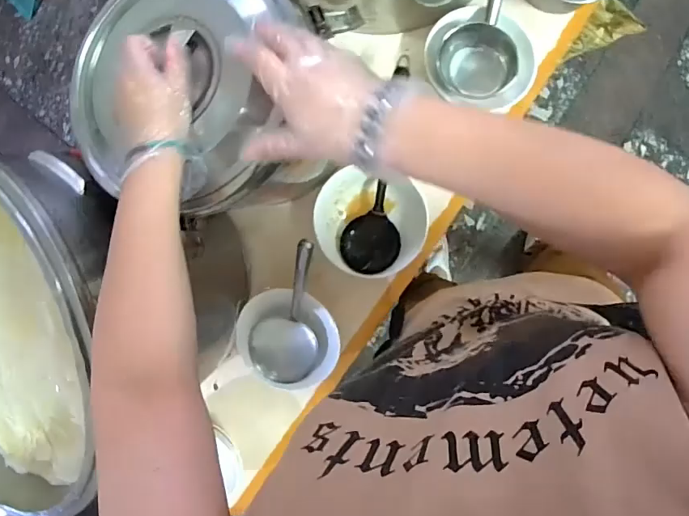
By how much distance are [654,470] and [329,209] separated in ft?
2.145

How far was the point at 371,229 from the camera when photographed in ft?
2.546

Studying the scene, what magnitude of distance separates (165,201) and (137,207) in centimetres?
2.4

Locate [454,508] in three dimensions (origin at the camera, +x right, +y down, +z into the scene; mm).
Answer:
(46, 112, 198)

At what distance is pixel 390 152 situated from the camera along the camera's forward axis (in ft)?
1.083

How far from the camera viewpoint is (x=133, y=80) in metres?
0.403

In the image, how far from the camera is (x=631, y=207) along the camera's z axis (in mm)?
252

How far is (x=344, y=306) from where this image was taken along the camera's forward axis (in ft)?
2.904

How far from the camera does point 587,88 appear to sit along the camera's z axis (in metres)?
1.276

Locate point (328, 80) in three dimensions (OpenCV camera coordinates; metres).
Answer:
(-0.014, -0.126, 0.340)

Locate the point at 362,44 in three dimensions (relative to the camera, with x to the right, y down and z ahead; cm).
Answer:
(2.3, -35.4, 77.4)

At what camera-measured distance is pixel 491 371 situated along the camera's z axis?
259 millimetres

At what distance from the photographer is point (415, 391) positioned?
0.276 m

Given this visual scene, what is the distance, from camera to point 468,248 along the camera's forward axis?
4.538 ft
